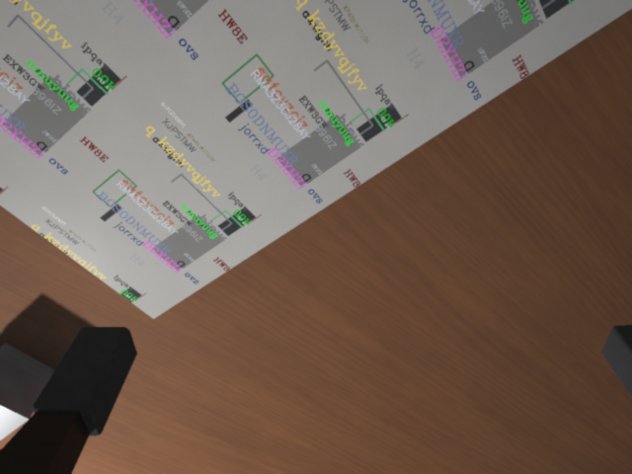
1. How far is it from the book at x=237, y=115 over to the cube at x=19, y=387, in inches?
8.4 in
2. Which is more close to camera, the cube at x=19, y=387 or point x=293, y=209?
Point x=293, y=209
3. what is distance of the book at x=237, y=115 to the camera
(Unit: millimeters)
166 mm
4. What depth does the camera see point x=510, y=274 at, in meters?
0.243 m
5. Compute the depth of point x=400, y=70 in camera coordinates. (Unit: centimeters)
15.8 cm
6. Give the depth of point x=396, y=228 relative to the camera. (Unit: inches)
8.8 in
